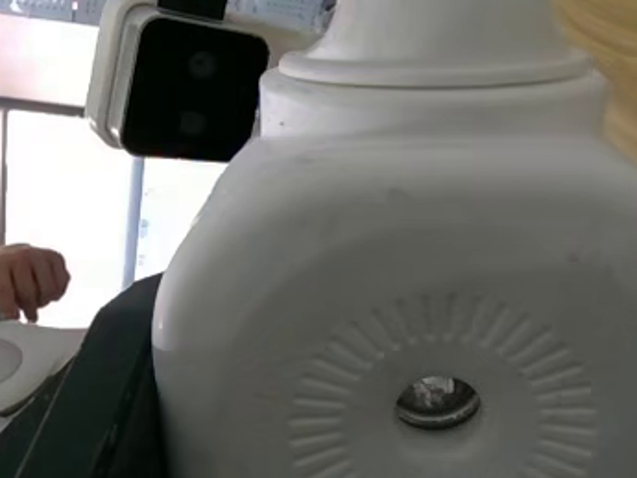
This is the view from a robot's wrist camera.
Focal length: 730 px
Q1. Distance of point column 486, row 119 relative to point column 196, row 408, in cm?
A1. 3.9

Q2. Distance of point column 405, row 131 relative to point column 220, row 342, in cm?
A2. 2.6

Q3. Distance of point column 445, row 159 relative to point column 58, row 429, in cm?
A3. 4.2

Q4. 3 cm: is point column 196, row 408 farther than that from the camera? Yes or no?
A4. Yes.

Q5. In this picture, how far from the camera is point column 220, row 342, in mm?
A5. 68

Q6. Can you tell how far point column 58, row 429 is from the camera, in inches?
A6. 2.6

